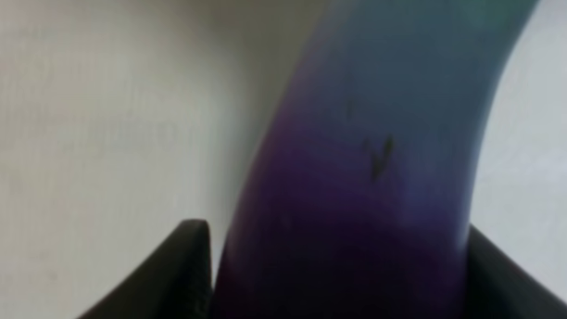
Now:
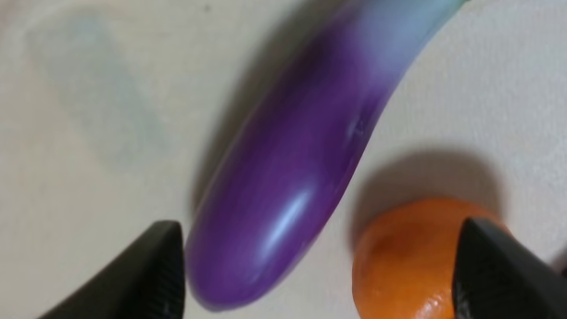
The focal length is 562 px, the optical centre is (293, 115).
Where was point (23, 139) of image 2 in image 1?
out of view
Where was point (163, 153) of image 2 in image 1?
out of view
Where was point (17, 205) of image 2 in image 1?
out of view
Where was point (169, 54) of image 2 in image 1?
out of view
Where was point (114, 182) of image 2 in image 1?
out of view
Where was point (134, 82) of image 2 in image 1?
out of view
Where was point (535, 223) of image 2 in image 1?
out of view
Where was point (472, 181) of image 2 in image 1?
out of view
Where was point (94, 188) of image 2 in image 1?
out of view
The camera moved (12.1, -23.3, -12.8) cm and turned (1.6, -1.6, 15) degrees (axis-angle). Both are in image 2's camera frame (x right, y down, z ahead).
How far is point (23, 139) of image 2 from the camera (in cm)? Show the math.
Match in image 1: out of view, so can't triangulate
Depth by eye ≈ 22.1 cm
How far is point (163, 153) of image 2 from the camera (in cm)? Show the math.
Match in image 1: out of view, so can't triangulate
Depth by eye ≈ 22.1 cm
